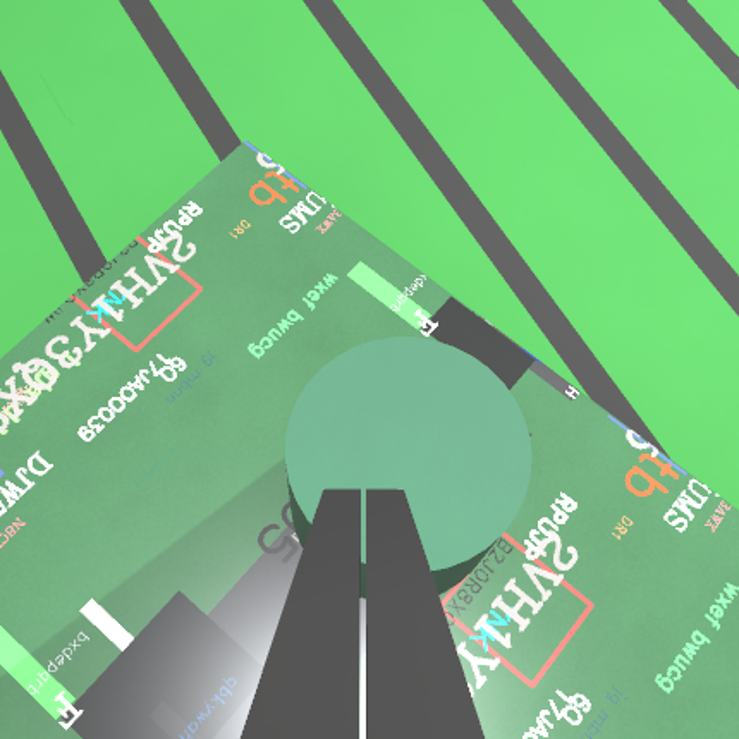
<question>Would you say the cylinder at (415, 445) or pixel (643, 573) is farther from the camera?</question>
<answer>pixel (643, 573)</answer>
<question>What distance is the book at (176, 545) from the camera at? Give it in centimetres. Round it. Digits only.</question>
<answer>22</answer>
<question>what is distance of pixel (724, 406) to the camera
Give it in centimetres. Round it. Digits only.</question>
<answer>27</answer>
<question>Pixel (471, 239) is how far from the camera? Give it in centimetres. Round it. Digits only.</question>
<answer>29</answer>
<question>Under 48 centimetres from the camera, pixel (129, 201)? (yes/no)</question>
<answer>yes</answer>
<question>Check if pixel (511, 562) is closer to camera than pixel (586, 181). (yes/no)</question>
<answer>yes</answer>
